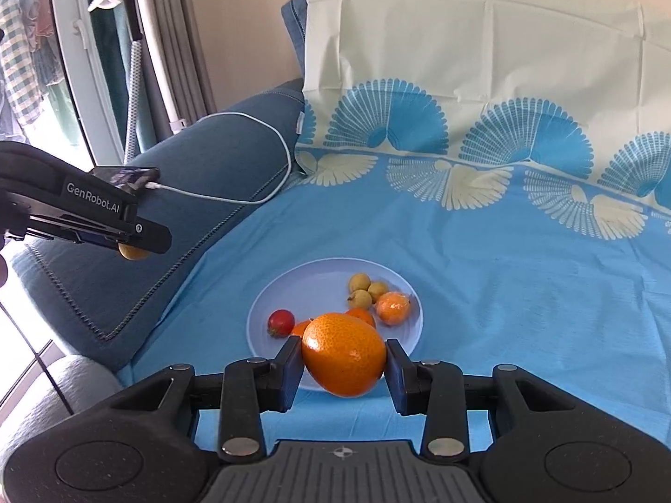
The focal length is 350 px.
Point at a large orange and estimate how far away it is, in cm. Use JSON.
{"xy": [343, 352], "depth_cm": 11.6}
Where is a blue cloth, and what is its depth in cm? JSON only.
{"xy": [612, 320], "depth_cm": 33.5}
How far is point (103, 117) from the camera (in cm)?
87.1
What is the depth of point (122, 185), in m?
0.383
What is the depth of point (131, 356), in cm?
35.9
